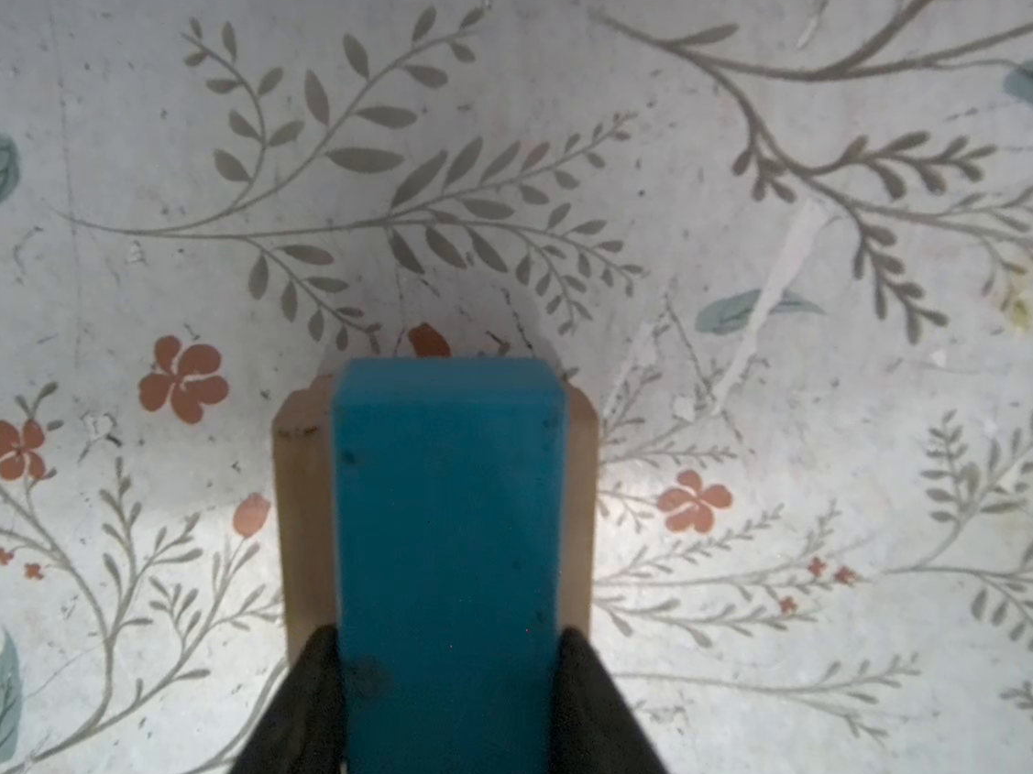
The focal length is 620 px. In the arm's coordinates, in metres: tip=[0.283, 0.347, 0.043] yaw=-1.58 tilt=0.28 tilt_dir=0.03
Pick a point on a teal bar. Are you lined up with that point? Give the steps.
Teal bar: at (447, 581)
Spot straight below the gripper: (444, 661)
Error right in the picture ~ 0.001 m
Error up in the picture ~ 0.023 m
Picture right, in the arm's axes = (cos(yaw), sin(yaw)) = (cos(-1.58), sin(-1.58)) = (-0.009, -1.000)
Picture up, in the arm's axes = (-sin(yaw), cos(yaw)) = (1.000, -0.009)
Move = error right * picture right + error up * picture up = 0.001 * (-0.009, -1.000) + 0.023 * (1.000, -0.009) = (0.023, -0.001) m
New position = tip + move = (0.283, 0.347) + (0.023, -0.001) = (0.306, 0.346) m
Length of the move = sqrt(0.023**2 + (-0.001)**2) = 0.023 m
Lined up (within 0.02 m)? 0.023 >= 0.02, so no
